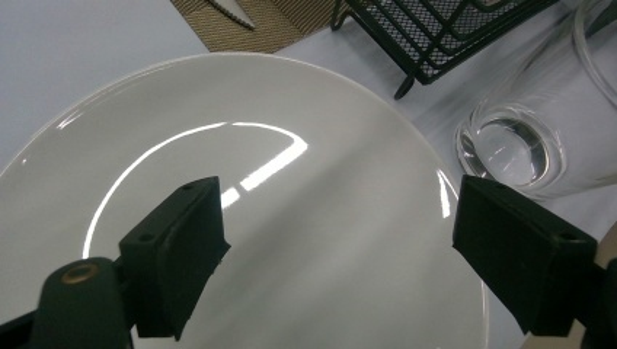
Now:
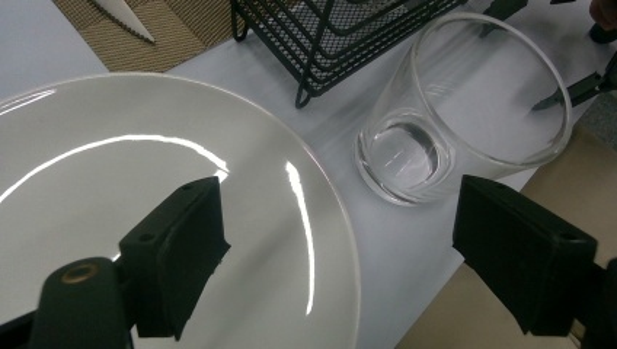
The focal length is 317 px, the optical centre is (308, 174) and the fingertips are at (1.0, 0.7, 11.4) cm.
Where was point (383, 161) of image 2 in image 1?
[487, 155]
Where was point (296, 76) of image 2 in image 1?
[402, 63]
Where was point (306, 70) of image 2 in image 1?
[423, 55]
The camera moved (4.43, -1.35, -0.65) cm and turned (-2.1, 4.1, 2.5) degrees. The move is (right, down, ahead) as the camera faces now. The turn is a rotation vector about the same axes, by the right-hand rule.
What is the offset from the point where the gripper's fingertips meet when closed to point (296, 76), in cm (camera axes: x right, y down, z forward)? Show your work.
Same point in image 1: (402, 63)
Lens distortion: small
Without the rotation = (402, 63) rotated by (2.1, -4.1, -2.5) degrees = (374, 48)
Disparity in x = 374 − 296 = 78 px
Pixels from centre = 374 − 308 = 66 px
Depth = (focal length × move right − pixels from centre × move ahead) ÷ disparity = (317 × 4.43 − 66 × (-0.65)) ÷ 78 = (1404.31 − (-42.9)) ÷ 78 = 1447.21 ÷ 78 = 18.6 cm
Right of the camera = (x − centre x) × depth ÷ focal length = (296 − 308) × 18.6 ÷ 317 = -0.7 cm
Down from the camera = (y − centre y) × depth ÷ focal length = (76 − 174) × 18.6 ÷ 317 = -5.8 cm
Offset = (right, down, depth) − fingertips = (-0.7, -5.8, 18.6) − (1.0, 0.7, 11.4) = (-1.7, -6.5, 7.2) cm
Between the fingers? no
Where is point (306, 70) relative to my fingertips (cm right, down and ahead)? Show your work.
Same point in image 1: (423, 55)
Lens distortion: small
Without the rotation = (423, 55) rotated by (2.1, -4.1, -2.5) degrees = (394, 40)
Disparity in x = 394 − 306 = 88 px
Pixels from centre = 394 − 308 = 86 px
Depth = (focal length × move right − pixels from centre × move ahead) ÷ disparity = (317 × 4.43 − 86 × (-0.65)) ÷ 88 = (1404.31 − (-55.9)) ÷ 88 = 1460.21 ÷ 88 = 16.6 cm
Right of the camera = (x − centre x) × depth ÷ focal length = (306 − 308) × 16.6 ÷ 317 = -0.1 cm
Down from the camera = (y − centre y) × depth ÷ focal length = (70 − 174) × 16.6 ÷ 317 = -5.4 cm
Offset = (right, down, depth) − fingertips = (-0.1, -5.4, 16.6) − (1.0, 0.7, 11.4) = (-1.1, -6.1, 5.2) cm
Between the fingers? no
